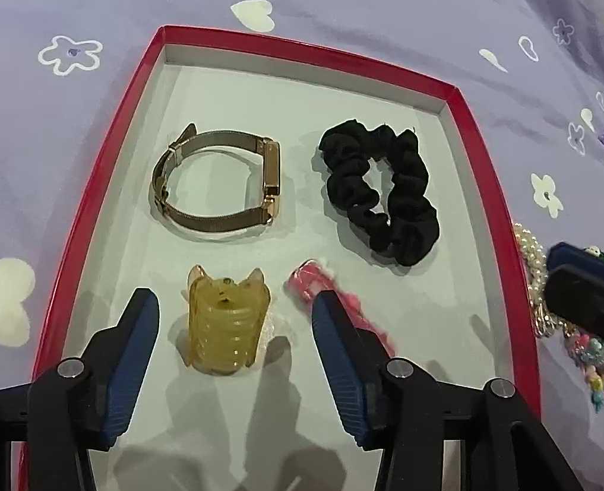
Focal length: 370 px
Seen from the camera, of the point at (x=98, y=54) and the point at (x=509, y=130) the further one is the point at (x=509, y=130).
Of the point at (x=353, y=65) and the point at (x=338, y=330), the one in front from the camera's view is the point at (x=338, y=330).
From the lens, the point at (x=466, y=21) is about 31.3 cm away.
